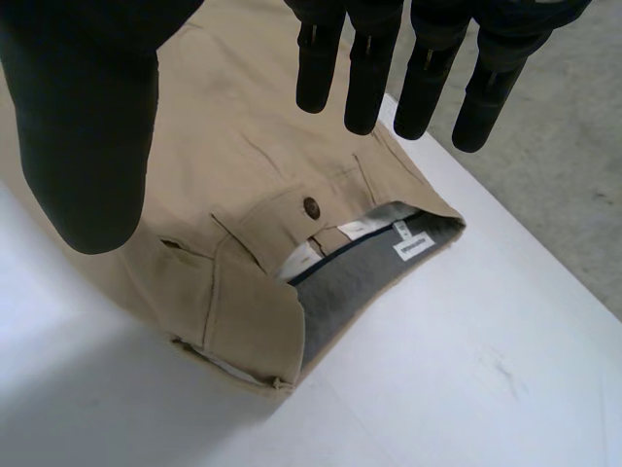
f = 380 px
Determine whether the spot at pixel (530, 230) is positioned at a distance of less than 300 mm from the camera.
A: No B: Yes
A

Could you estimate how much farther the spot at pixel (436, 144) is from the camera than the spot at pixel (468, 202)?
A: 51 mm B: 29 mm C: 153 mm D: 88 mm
D

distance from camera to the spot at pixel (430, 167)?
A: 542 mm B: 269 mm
A

